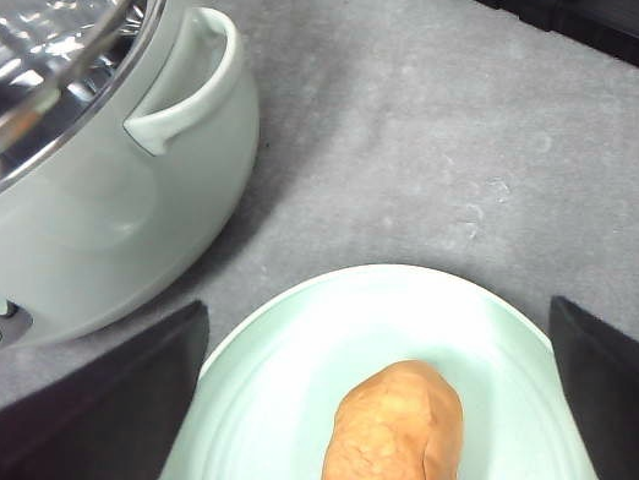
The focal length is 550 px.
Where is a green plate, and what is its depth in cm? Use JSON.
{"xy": [277, 383], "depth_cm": 28.4}
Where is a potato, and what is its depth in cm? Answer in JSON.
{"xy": [393, 429], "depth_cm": 21.3}
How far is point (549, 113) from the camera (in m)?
0.347
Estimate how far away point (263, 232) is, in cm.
34.0
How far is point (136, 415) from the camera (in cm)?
9.2
